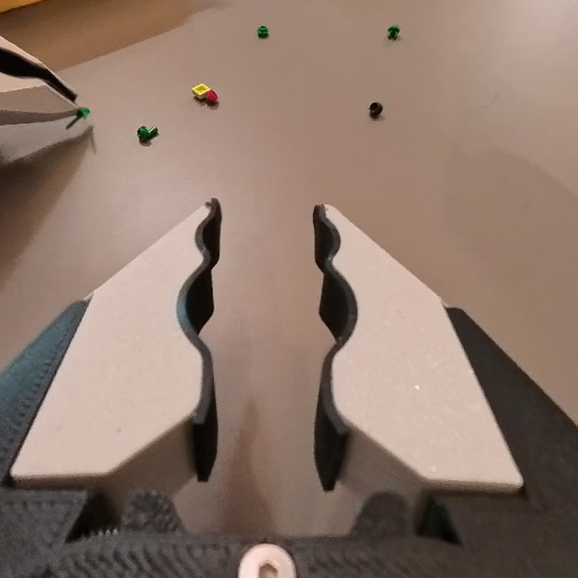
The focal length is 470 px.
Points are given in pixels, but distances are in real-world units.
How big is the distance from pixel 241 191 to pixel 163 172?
4.2cm

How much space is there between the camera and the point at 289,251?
0.708ft

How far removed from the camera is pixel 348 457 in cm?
7.5

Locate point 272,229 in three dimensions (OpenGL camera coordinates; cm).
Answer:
(-0.9, 2.9, -22.1)

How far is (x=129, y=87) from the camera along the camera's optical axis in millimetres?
267

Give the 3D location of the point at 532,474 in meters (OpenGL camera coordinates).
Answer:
(0.032, -0.025, -0.068)

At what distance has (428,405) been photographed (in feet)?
0.249

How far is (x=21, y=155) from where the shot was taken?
0.235 metres

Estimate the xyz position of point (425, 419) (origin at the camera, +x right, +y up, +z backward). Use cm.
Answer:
(2.0, -1.9, -7.4)

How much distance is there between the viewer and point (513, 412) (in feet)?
0.248

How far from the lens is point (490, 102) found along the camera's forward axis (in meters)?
0.277

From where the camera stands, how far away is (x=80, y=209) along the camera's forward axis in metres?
0.220

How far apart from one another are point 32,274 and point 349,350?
0.560ft

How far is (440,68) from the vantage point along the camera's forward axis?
292mm
